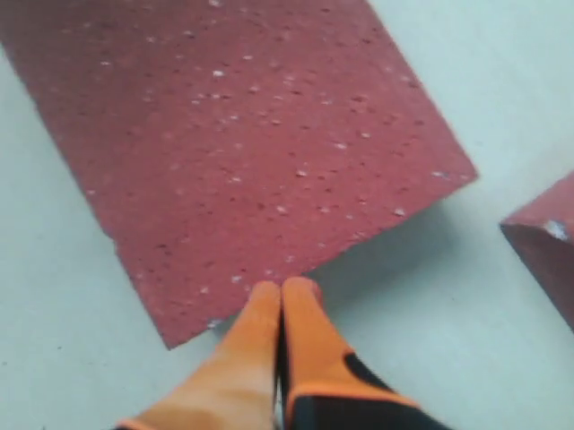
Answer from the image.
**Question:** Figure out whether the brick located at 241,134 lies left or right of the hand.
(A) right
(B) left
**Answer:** B

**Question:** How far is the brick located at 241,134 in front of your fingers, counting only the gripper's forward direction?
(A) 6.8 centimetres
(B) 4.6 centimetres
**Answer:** B

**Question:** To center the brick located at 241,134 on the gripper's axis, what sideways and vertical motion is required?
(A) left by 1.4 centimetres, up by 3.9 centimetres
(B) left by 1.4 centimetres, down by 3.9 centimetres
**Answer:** A

